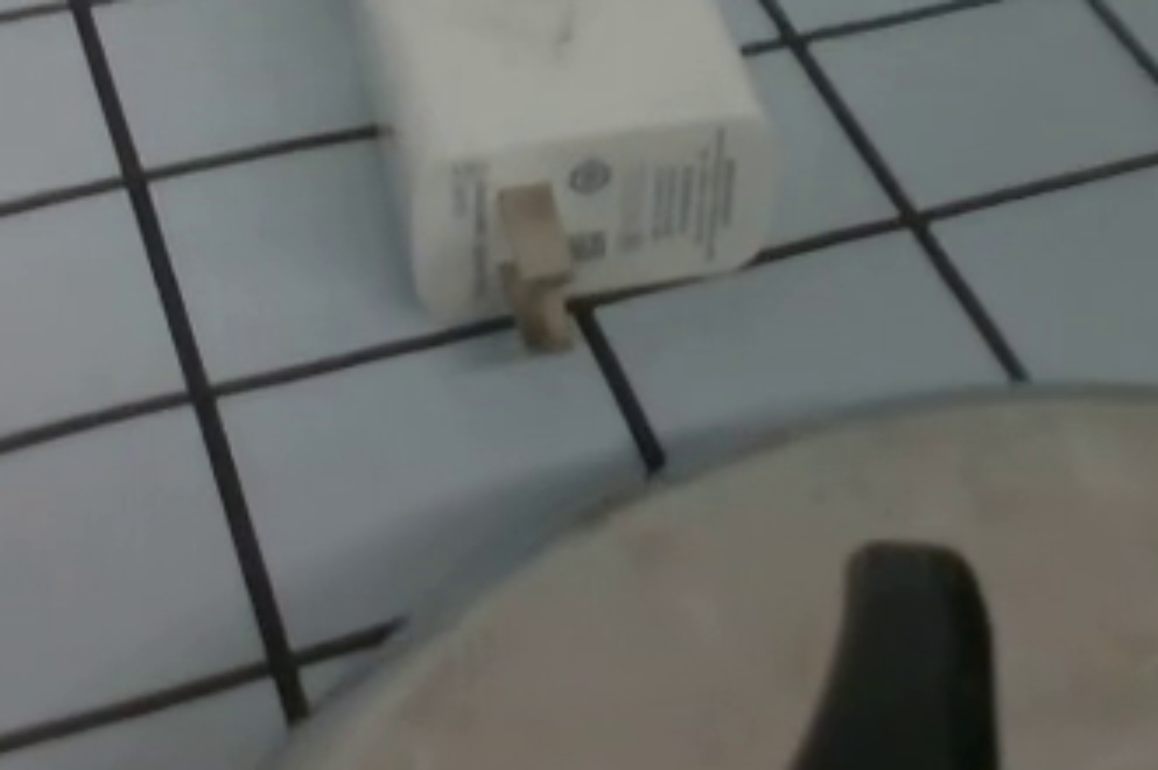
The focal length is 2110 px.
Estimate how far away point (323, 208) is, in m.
0.284
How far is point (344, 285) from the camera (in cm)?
27.2
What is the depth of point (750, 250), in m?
0.277
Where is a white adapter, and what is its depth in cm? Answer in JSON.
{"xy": [554, 103], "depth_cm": 26.0}
